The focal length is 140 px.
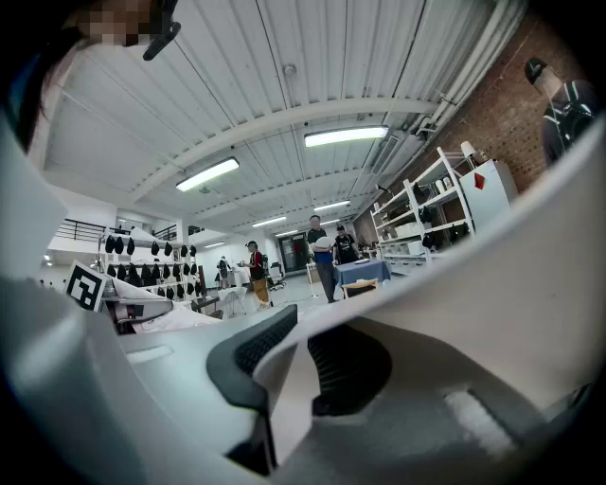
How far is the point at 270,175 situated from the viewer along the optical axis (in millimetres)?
2841

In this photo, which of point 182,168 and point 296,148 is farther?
point 296,148

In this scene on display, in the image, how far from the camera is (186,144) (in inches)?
57.83

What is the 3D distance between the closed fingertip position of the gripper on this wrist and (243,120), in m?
2.165

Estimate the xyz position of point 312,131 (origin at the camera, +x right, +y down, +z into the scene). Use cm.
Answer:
(15.6, -160.1, 189.7)

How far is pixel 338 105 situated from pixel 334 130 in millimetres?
317

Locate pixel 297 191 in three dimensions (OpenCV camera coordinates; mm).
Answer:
(-130, -1195, 3729)

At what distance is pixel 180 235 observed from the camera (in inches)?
120.92

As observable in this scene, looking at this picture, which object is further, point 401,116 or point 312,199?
point 312,199

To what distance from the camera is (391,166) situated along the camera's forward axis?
285.1 cm

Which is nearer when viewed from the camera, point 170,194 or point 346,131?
point 346,131

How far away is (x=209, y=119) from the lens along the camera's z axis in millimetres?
1275

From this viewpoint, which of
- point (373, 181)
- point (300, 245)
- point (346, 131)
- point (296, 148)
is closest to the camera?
point (346, 131)

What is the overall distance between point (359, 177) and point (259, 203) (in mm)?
2784

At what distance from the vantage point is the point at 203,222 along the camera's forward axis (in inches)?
150.32

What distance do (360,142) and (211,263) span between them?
6.141m

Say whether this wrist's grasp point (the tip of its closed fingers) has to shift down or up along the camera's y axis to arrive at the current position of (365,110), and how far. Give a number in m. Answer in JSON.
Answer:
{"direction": "up", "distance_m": 1.661}

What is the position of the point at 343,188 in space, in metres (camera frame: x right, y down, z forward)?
(1.198, -1.439, 4.048)

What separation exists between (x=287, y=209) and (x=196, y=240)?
3729 millimetres

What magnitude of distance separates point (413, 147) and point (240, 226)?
5.358 meters

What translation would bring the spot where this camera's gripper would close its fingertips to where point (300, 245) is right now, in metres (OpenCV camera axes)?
(-0.075, 0.309, 5.582)

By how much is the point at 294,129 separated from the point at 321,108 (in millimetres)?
546

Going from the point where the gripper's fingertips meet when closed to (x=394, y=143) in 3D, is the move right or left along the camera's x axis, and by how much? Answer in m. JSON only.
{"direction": "right", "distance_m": 1.653}

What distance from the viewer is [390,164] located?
108.30 inches

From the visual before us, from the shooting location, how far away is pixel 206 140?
1537mm

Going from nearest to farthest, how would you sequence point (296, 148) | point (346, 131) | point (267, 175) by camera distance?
point (346, 131), point (296, 148), point (267, 175)

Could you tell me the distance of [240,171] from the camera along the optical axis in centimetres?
246.7
